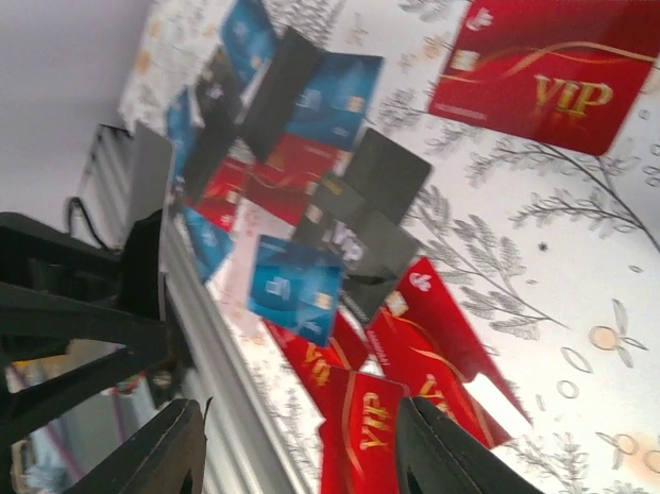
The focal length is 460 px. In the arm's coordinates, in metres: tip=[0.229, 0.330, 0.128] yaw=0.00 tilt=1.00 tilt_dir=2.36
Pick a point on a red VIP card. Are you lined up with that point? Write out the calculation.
Red VIP card: pixel (552, 58)
Where the gripper would land if lowered straight down: (543, 386)
Error right in the image ≈ 0.018 m
Error up in the image ≈ 0.126 m
Image right, in the arm's axes = (cos(yaw), sin(yaw)) = (cos(0.00), sin(0.00)) = (1.000, 0.000)
Image up, in the arm's axes = (-sin(yaw), cos(yaw)) = (0.000, 1.000)
Move = error right · image right + error up · image up = 0.018 · (1.000, 0.000) + 0.126 · (0.000, 1.000) = (0.018, 0.126) m
New position = tip + move = (0.229, 0.330) + (0.018, 0.126) = (0.247, 0.456) m
Length of the move = √(0.018² + 0.126²) = 0.127 m
Lined up (within 0.02 m)? 0.127 ≥ 0.02, so no
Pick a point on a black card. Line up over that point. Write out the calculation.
Black card: pixel (342, 227)
Where the gripper would land if lowered straight down: (543, 386)
Error right in the image ≈ -0.099 m
Error up in the image ≈ 0.081 m
Image right, in the arm's axes = (cos(yaw), sin(yaw)) = (cos(0.00), sin(0.00)) = (1.000, 0.000)
Image up, in the arm's axes = (-sin(yaw), cos(yaw)) = (0.000, 1.000)
Move = error right · image right + error up · image up = -0.099 · (1.000, 0.000) + 0.081 · (0.000, 1.000) = (-0.099, 0.081) m
New position = tip + move = (0.229, 0.330) + (-0.099, 0.081) = (0.130, 0.411) m
Length of the move = √((-0.099)² + 0.081²) = 0.128 m
Lined up to begin with (within 0.02 m)? 0.128 ≥ 0.02, so no
